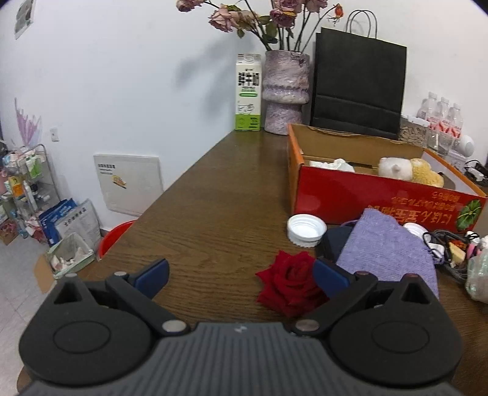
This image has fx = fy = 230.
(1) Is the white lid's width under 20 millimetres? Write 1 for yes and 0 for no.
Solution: 0
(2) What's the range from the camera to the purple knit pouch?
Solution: About 172 millimetres
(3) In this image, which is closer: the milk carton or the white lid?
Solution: The white lid
